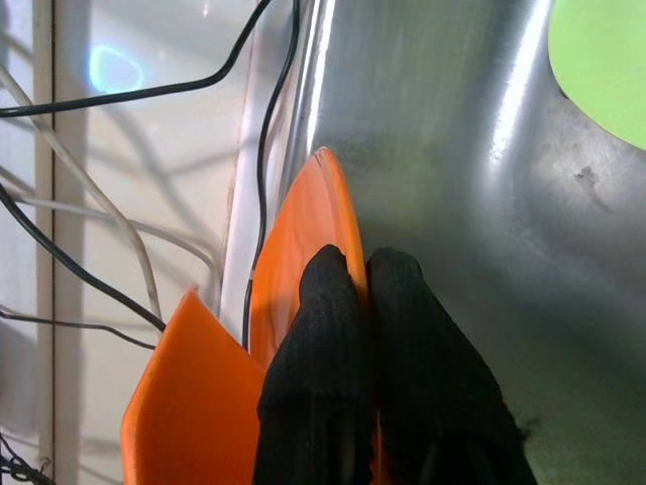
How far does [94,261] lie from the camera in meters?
0.404

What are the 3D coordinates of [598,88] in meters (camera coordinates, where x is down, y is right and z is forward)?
(-0.094, 0.166, 0.248)

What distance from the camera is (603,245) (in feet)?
0.845

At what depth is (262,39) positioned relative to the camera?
1.221ft

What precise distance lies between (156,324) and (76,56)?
241 mm

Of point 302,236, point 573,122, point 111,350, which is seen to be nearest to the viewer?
point 302,236

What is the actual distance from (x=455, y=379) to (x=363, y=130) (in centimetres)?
27.2

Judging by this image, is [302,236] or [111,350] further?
[111,350]

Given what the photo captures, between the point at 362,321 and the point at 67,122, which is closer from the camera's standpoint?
the point at 362,321

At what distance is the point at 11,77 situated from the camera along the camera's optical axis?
0.285m

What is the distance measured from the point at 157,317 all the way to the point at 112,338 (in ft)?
0.266

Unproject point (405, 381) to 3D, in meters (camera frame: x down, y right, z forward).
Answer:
(0.021, 0.012, 0.062)

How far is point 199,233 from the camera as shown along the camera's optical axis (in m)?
0.428

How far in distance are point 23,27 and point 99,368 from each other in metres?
0.327

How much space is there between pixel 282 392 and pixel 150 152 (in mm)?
383

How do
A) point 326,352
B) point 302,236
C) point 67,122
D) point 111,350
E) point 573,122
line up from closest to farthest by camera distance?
point 326,352
point 302,236
point 573,122
point 67,122
point 111,350

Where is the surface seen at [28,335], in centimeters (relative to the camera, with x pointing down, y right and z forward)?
(8.8, -28.1, 38.6)

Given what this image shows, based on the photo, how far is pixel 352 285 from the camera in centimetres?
8.0

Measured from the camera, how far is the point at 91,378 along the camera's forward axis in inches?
17.46

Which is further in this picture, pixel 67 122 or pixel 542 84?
pixel 67 122

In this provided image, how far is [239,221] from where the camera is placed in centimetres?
42.5

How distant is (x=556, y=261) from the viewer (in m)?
0.275

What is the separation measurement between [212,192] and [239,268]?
84mm
